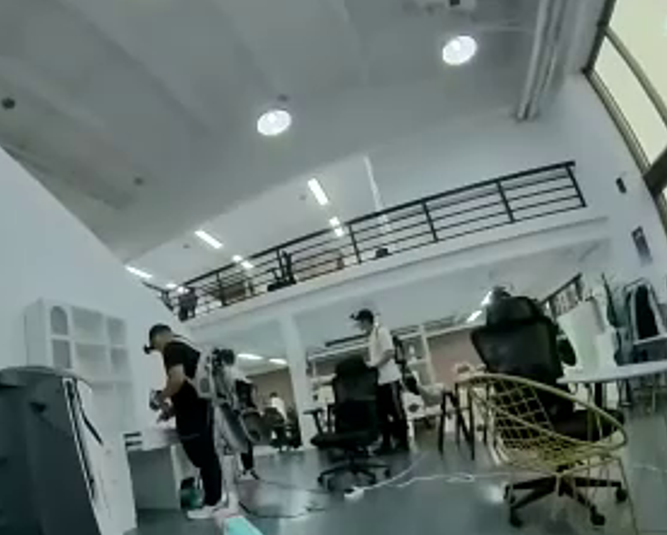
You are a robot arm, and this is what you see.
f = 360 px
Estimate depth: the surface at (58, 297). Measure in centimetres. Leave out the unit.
252.0
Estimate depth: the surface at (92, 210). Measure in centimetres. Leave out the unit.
631.6
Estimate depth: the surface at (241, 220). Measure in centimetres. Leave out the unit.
788.5
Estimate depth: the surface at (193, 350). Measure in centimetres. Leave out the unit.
236.1
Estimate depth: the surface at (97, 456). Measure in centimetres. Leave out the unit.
111.9
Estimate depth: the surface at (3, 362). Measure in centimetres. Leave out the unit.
172.0
